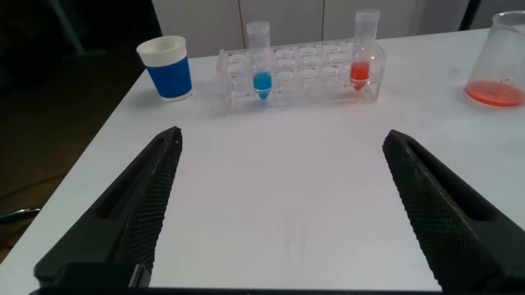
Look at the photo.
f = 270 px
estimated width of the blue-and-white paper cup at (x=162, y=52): 62 mm
